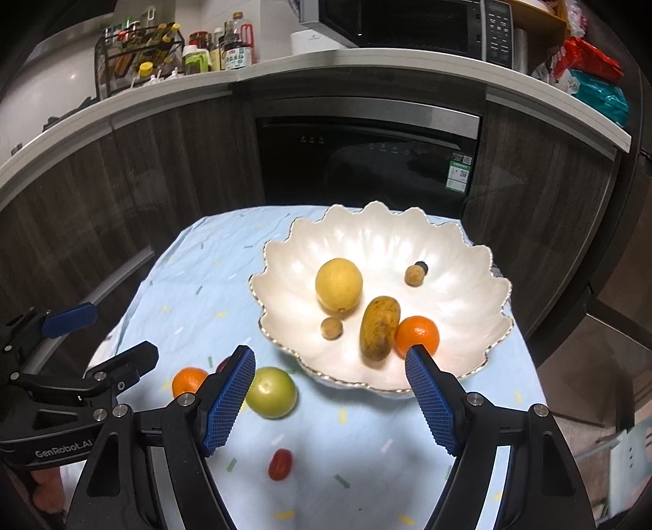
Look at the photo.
- From the camera, how far is pixel (345, 369), in m? Answer in a sentence.
- Seen from the camera, pixel (345, 369) lies at a depth of 0.228m.
- the depth at pixel (157, 246), in m? Answer in a sentence.
- From the lens, pixel (157, 246) is about 0.535m away.
- Give me the depth of pixel (443, 259). Use m. Answer in a sentence.
- Pixel (443, 259) lies at roughly 0.317m from the camera.
- How far into the scene is pixel (342, 247), counting from the camera, in m? Answer in a sentence.
- The camera is separated from pixel (342, 247) by 0.350m.
- How much more remote from the camera is pixel (470, 207) than pixel (274, 290), in m? Answer in a sentence.
- From the camera, pixel (470, 207) is more distant than pixel (274, 290) by 0.196m.
- camera to pixel (241, 359) distance pls
Use m. Answer in a sentence.
- From the viewpoint of this photo, pixel (241, 359) is 0.099m away.
- Checking: how far is pixel (342, 247) from pixel (157, 246), in m? Answer in a sentence.
- The vector from pixel (342, 247) to pixel (157, 246) has a length of 0.502m.
- Estimate the real-world distance between pixel (443, 259) and pixel (470, 207). Use m. Answer in a sentence.
- The Euclidean distance from pixel (443, 259) to pixel (470, 207) measures 0.248m.
